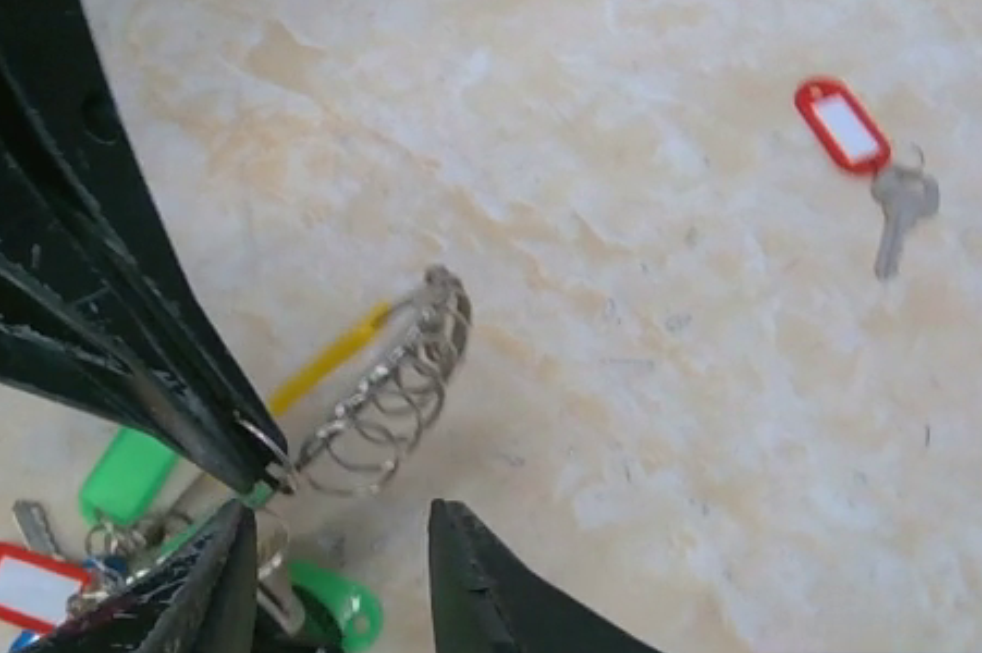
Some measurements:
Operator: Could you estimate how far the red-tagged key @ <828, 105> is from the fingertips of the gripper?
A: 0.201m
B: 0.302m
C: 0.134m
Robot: B
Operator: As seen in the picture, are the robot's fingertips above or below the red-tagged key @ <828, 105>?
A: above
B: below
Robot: B
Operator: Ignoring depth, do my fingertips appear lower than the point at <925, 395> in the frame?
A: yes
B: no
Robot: A
